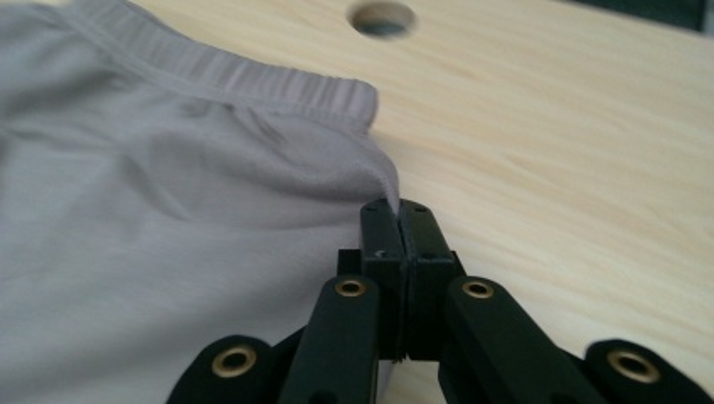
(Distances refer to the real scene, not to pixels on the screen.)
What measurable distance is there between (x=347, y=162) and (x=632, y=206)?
14.6 cm

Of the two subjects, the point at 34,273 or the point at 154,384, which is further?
the point at 34,273

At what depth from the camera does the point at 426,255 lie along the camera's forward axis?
84 mm

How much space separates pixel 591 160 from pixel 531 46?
3.90 inches

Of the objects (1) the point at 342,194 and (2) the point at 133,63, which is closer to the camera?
(1) the point at 342,194

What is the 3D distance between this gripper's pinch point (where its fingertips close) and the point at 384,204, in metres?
0.016

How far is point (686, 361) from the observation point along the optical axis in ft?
0.483

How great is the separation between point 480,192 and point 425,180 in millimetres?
29

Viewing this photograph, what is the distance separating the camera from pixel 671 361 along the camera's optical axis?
147 mm

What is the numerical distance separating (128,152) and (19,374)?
0.113 metres

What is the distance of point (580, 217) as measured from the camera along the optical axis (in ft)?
0.596

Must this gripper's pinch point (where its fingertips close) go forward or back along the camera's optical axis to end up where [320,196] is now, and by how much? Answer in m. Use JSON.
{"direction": "forward", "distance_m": 0.072}

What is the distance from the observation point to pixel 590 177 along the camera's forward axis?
0.636 feet

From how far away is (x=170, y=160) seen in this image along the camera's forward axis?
0.657ft

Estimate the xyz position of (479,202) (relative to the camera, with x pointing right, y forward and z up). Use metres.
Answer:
(0.063, 0.187, -0.001)

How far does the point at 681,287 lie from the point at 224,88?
0.257 meters

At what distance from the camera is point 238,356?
6.3 centimetres

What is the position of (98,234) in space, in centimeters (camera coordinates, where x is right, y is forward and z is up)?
(-12.8, 18.1, -1.6)

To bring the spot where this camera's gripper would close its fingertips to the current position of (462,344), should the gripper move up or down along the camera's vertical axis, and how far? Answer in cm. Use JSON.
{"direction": "down", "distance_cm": 1.9}

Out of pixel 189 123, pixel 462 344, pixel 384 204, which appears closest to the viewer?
pixel 462 344

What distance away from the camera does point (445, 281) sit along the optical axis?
0.269ft

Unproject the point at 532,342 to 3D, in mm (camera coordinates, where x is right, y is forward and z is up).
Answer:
(29, 60, -23)

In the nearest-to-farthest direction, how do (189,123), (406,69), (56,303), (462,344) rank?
(462,344), (56,303), (189,123), (406,69)

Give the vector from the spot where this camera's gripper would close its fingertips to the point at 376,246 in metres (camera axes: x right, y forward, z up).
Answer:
(-0.004, -0.023, -0.004)

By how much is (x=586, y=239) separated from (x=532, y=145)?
6.0 centimetres

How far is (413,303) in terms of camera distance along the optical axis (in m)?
0.083

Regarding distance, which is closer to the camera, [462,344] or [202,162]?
[462,344]
